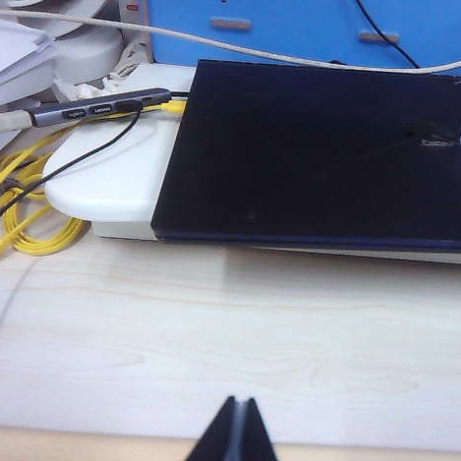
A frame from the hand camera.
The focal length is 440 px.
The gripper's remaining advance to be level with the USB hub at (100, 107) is twenty-seven centimetres.
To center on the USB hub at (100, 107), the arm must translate left.
